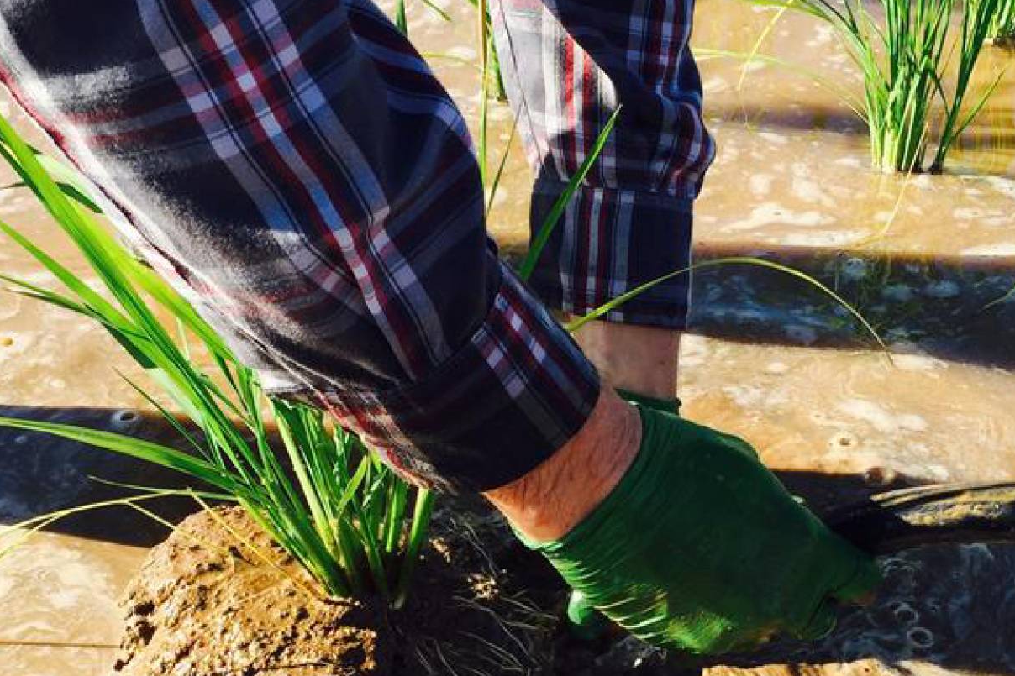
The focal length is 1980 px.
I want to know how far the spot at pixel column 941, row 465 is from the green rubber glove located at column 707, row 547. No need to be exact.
Roughly 10in.
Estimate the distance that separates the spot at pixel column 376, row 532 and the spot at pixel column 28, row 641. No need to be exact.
Approximately 7in.
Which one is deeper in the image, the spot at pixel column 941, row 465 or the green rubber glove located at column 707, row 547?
The spot at pixel column 941, row 465 is farther.
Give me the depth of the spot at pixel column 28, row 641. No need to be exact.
The camera is 34in from the spot at pixel column 28, row 641.
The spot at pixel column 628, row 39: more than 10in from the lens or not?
Yes
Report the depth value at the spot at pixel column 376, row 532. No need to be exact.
Approximately 31in.
